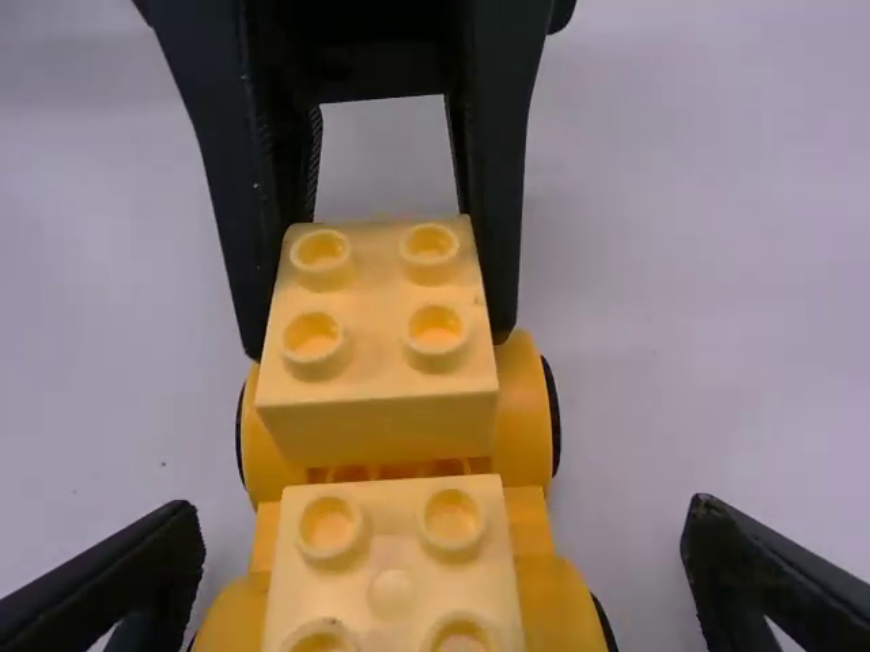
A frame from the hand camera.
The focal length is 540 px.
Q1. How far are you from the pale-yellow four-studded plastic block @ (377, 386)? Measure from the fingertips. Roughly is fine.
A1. 4 centimetres.

